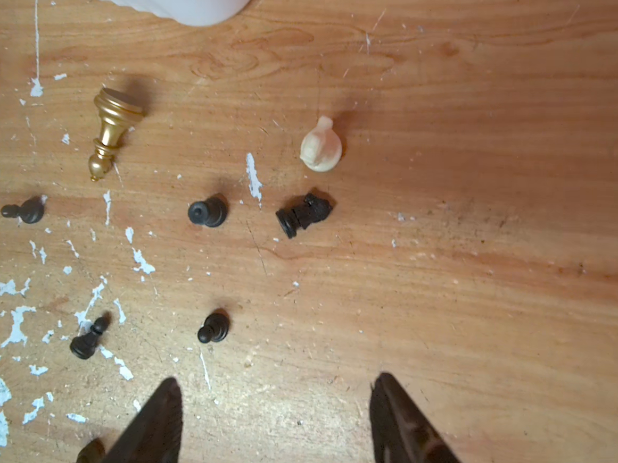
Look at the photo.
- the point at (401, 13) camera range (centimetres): 21.1
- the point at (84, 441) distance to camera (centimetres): 23.8
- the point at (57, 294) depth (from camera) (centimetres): 23.8
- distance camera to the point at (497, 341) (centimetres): 21.3
